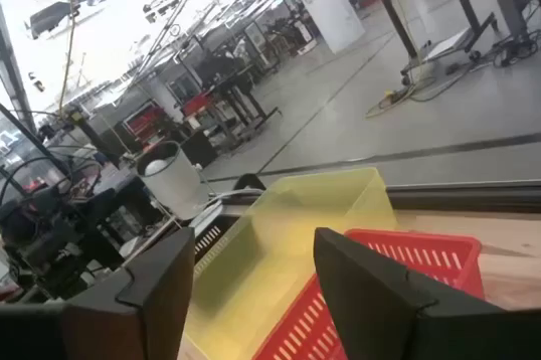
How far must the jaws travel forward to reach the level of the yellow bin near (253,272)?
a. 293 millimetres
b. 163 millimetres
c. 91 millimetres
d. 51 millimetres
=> a
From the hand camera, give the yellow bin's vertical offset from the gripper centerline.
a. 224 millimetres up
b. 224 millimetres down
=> b
